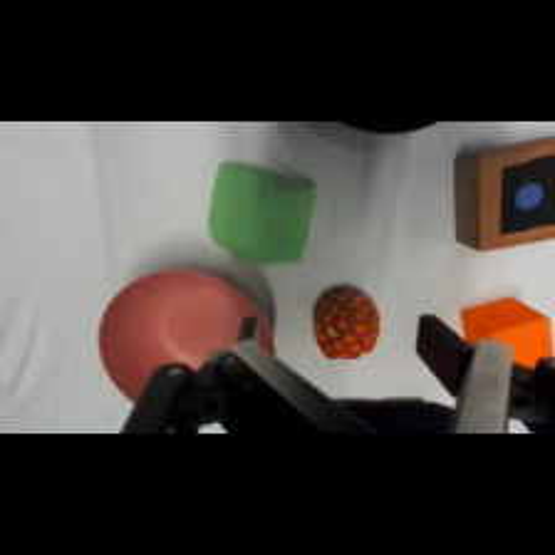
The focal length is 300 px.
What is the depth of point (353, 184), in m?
0.303
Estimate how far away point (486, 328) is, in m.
0.306
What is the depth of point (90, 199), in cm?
31.4
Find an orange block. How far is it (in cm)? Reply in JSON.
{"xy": [509, 330], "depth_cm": 29.7}
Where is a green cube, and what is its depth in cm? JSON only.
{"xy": [258, 211], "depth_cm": 26.9}
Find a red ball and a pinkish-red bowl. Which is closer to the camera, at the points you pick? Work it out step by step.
Red ball: at (345, 323), depth ≈ 29.9 cm
Pinkish-red bowl: at (177, 333), depth ≈ 35.9 cm
Depths: 29.9 < 35.9
Answer: red ball
